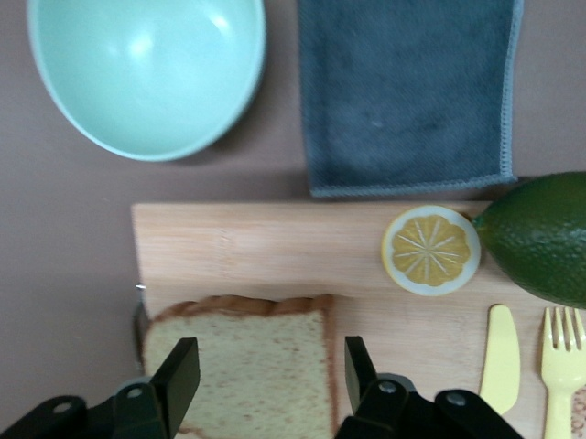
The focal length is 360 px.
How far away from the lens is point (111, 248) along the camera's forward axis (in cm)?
27.8

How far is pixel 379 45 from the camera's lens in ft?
0.682

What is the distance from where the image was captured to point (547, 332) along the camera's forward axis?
215 mm

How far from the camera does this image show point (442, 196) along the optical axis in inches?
8.78

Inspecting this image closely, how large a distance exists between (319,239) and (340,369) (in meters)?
0.095

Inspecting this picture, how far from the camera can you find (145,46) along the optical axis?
22.6 centimetres

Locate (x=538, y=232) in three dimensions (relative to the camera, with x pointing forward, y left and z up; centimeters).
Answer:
(15.8, -11.0, -0.5)

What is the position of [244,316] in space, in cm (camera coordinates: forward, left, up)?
(24.0, 3.5, -6.5)

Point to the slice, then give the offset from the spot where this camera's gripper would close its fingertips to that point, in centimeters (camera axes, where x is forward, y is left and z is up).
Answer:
(246,375), offset (8.8, 2.4, -5.0)

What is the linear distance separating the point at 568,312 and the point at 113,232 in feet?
1.040

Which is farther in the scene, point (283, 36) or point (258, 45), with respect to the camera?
point (283, 36)

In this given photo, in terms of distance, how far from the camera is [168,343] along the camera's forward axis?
255mm

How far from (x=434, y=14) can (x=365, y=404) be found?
20.6cm

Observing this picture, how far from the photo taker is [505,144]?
209mm

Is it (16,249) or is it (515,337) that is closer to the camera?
(515,337)

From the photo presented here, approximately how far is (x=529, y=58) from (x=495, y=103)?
0.095 ft

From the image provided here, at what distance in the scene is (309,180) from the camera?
236mm

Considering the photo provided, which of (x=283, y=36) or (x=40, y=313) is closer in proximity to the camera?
(x=283, y=36)
